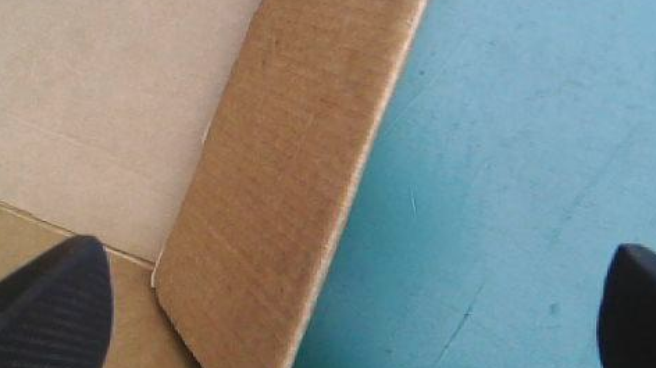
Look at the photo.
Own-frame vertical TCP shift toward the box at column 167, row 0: up
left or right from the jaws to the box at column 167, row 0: left
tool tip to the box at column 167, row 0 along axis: 19.4cm
